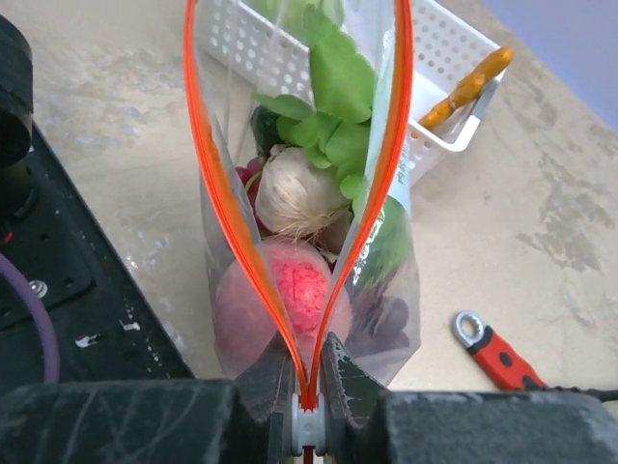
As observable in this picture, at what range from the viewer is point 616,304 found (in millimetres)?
463

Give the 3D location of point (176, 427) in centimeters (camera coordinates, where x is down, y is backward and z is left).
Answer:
(1.6, -3.5, 1.1)

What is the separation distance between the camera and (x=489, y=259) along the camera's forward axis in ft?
1.44

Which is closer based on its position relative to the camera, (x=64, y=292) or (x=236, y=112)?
(x=64, y=292)

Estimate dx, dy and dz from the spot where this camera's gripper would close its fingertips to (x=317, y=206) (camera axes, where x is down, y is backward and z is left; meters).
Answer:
(-0.049, -0.034, -0.004)

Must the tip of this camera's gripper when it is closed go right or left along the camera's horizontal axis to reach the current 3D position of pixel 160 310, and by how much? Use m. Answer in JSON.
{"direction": "left", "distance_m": 0.112}

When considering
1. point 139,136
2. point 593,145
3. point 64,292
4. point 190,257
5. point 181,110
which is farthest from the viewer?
point 593,145

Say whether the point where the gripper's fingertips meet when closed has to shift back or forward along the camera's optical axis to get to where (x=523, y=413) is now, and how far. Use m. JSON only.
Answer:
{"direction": "back", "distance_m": 0.114}

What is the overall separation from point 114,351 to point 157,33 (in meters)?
0.34

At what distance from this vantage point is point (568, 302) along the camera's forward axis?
0.44 m

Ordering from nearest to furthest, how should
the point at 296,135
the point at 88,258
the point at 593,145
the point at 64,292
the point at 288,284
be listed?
the point at 288,284, the point at 296,135, the point at 64,292, the point at 88,258, the point at 593,145

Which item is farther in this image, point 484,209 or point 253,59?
point 484,209

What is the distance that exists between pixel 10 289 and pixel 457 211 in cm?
40.9

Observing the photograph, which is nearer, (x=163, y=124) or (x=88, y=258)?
(x=88, y=258)

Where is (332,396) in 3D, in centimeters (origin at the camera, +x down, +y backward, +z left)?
(3.4, -8.7, -0.5)

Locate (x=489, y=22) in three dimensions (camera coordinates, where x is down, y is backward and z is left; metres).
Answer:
(-0.346, -0.688, -0.299)

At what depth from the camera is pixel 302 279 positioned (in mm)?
157

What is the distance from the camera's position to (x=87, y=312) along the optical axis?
29.6cm

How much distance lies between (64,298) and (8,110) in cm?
13.5

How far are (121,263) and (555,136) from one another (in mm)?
583

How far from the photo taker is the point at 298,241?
180 millimetres

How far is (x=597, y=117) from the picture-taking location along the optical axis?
0.65 m

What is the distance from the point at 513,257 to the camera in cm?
45.0

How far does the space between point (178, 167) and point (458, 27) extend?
0.36 m

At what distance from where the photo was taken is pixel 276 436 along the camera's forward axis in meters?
0.07

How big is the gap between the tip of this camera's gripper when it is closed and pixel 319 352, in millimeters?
26

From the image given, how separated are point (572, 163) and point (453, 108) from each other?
0.24 meters
